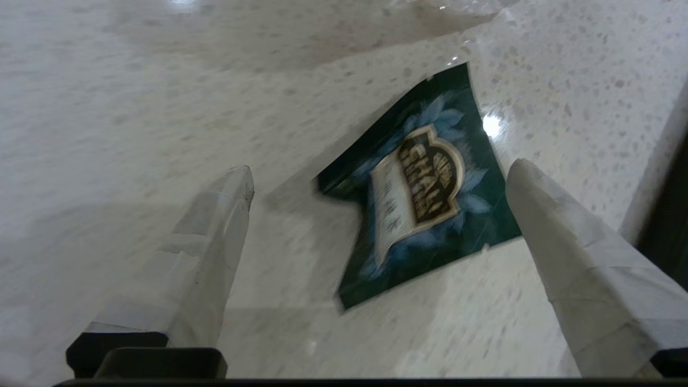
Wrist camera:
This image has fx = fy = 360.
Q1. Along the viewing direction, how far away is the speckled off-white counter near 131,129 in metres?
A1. approximately 0.141 m

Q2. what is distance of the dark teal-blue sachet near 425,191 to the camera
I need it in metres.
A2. approximately 0.144 m

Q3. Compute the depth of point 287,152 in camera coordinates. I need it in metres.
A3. approximately 0.146 m

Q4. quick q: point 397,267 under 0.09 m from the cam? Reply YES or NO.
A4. NO

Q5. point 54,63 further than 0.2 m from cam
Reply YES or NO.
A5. NO

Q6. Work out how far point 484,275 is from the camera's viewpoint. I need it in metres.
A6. approximately 0.152 m

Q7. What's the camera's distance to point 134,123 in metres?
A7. approximately 0.141 m

